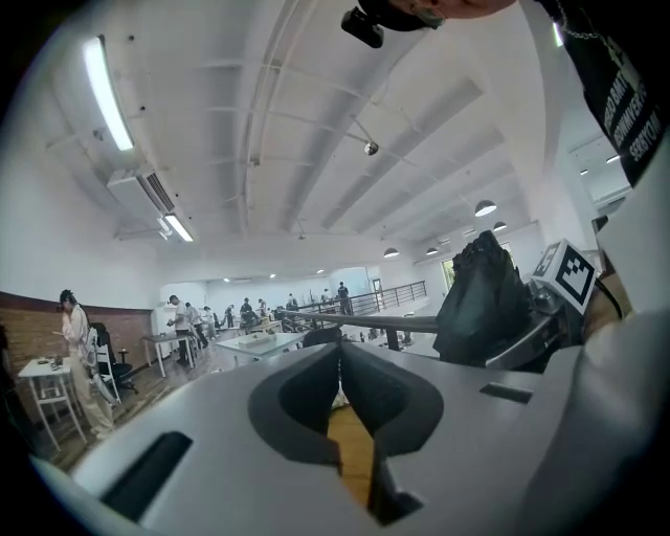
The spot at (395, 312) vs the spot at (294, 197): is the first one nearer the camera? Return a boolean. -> False
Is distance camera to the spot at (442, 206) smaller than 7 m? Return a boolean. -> True
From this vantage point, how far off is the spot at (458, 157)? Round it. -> 2.4 m.
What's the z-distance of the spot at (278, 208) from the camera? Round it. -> 3.4 m.
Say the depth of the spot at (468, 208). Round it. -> 4.2 m.
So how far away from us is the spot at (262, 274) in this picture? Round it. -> 3.9 m.
